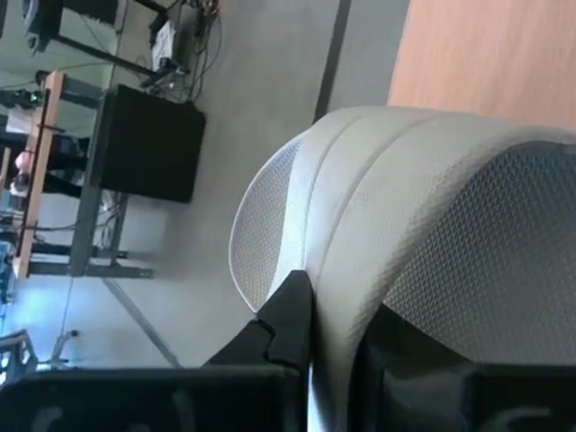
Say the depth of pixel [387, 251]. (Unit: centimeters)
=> Around 7.6 cm
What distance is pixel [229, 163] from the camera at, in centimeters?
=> Around 217.7 cm
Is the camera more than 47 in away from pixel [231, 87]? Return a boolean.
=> True
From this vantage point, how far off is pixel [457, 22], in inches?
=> Around 7.2 in
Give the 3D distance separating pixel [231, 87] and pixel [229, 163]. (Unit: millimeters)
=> Around 478 mm
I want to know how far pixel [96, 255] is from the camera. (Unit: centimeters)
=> Around 271.4 cm
